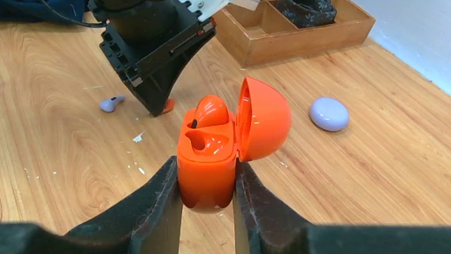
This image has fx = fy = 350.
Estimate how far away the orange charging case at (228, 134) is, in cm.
12.3
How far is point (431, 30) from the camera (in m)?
0.57
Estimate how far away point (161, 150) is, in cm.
35.8
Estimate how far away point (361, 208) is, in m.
0.36
